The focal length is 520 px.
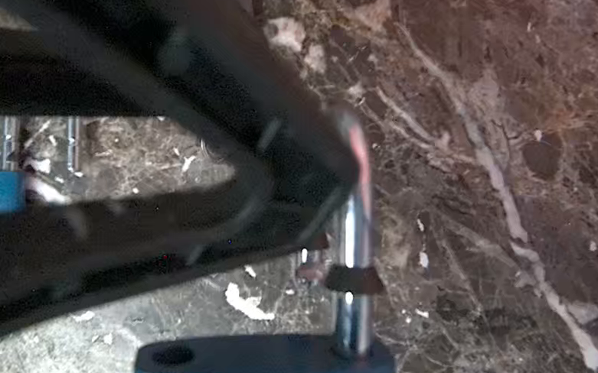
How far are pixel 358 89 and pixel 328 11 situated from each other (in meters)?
0.03

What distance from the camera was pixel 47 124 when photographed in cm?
19.9

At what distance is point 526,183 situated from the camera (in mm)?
212

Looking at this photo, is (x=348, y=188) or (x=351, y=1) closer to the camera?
(x=348, y=188)

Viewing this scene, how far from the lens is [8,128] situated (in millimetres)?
195

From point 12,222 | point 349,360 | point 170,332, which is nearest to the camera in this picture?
point 12,222

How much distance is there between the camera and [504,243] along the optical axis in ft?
0.70

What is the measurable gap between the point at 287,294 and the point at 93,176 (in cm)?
8.9

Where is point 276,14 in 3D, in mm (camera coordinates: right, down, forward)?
(-10, -64, 204)

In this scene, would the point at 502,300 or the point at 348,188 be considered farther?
the point at 502,300

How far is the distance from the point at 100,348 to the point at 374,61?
153mm

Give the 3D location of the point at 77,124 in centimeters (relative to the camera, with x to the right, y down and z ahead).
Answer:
(-8.9, -2.3, 19.9)

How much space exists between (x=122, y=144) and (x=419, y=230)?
0.12 m

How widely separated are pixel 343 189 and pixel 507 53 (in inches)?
6.81

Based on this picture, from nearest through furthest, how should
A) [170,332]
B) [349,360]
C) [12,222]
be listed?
1. [12,222]
2. [349,360]
3. [170,332]

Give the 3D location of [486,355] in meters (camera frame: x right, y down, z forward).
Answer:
(0.073, 0.062, 0.213)

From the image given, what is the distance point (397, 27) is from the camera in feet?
0.68

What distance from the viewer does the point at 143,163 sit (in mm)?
201

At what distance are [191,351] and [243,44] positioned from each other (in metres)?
0.06

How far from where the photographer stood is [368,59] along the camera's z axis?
207mm

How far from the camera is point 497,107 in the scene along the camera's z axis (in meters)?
0.21

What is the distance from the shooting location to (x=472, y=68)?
0.21 metres

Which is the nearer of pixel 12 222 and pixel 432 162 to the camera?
pixel 12 222
